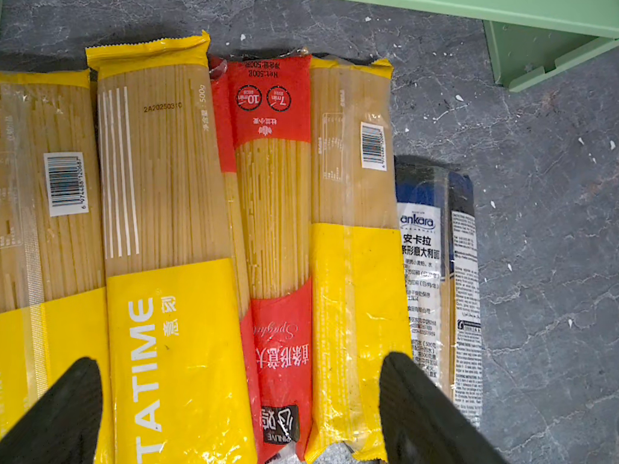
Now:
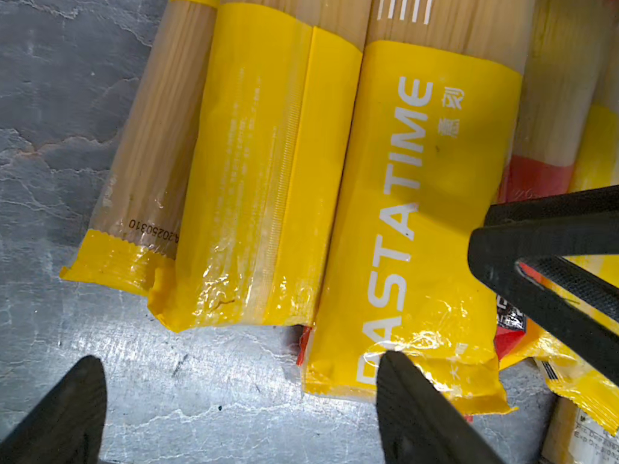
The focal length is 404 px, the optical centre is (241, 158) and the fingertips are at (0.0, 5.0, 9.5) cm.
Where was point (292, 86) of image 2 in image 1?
[33, 360]
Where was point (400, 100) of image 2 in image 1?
[131, 321]
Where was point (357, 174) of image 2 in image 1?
[114, 394]
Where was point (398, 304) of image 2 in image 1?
out of view
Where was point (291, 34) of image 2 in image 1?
[19, 322]
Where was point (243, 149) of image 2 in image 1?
out of view
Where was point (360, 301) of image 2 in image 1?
out of view
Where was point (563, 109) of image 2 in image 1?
[287, 243]
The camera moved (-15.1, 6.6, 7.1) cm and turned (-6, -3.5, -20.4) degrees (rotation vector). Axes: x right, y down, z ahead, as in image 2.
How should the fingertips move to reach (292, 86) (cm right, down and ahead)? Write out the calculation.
Match in image 1: (33, 360)
Lens distortion: small
Without the rotation = (33, 360) rotated by (6, 3.5, 20.4) degrees = (24, 231)
Disparity in x = 24 - 292 = -268 px
Pixels from centre = 24 - 241 = -217 px
Depth = (focal length * move right - pixels from centre * move ahead) / disparity = (404 * (-15.1) - (-217) * 7.1) / (-268) = (-6100.4 - (-1540.7)) / (-268) = -4559.7 / (-268) = 17.0 cm
Right of the camera: about 2.1 cm
Down from the camera: about -2.8 cm
Offset = (right, down, depth) - fingertips = (2.1, -2.8, 17.0) - (0.0, 5.0, 9.5) = (2.1, -7.8, 7.5) cm
Between the fingers? no
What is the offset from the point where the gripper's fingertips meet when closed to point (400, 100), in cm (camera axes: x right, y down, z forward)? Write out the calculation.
Match in image 1: (131, 321)
Lens distortion: small
Without the rotation = (131, 321) rotated by (6, 3.5, 20.4) degrees = (119, 231)
Disparity in x = 119 - 400 = -281 px
Pixels from centre = 119 - 241 = -122 px
Depth = (focal length * move right - pixels from centre * move ahead) / disparity = (404 * (-15.1) - (-122) * 7.1) / (-281) = (-6100.4 - (-866.2)) / (-281) = -5234.2 / (-281) = 18.6 cm
Right of the camera: about 7.3 cm
Down from the camera: about -2.5 cm
Offset = (right, down, depth) - fingertips = (7.3, -2.5, 18.6) - (0.0, 5.0, 9.5) = (7.3, -7.5, 9.1) cm
Between the fingers? no
